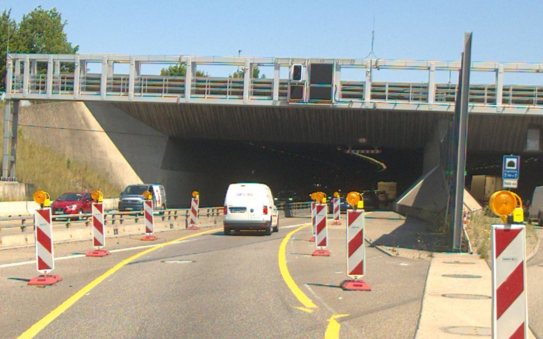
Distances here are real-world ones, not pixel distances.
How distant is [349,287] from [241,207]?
1865 cm

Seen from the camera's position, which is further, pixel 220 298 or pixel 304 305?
pixel 220 298

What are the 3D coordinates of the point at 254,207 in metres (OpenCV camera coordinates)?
(-0.62, 1.30, 34.36)

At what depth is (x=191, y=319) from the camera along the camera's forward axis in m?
11.6

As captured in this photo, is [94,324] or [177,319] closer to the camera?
[94,324]

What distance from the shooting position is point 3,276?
17232mm

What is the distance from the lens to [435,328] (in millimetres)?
11311

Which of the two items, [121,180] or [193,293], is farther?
[121,180]

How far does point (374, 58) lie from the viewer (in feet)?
188

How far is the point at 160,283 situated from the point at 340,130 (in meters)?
63.6

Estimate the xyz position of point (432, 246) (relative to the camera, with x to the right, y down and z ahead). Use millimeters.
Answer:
(4686, 2163, 28698)

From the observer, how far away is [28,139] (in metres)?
72.5

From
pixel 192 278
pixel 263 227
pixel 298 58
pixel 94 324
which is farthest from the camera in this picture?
pixel 298 58

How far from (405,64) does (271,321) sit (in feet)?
153

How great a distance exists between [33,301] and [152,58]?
46.7 metres

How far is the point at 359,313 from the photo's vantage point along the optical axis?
497 inches

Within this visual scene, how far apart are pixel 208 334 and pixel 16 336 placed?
2.04 metres

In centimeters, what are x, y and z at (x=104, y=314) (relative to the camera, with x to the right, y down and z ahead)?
(-208, 173, 1184)

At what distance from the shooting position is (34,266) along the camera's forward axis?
64.1 ft

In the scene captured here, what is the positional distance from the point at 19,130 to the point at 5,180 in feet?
41.9

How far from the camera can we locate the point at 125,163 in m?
78.8

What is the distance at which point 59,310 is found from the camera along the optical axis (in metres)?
12.1

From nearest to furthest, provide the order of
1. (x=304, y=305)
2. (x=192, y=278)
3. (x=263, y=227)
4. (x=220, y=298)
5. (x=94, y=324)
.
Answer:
(x=94, y=324) → (x=304, y=305) → (x=220, y=298) → (x=192, y=278) → (x=263, y=227)
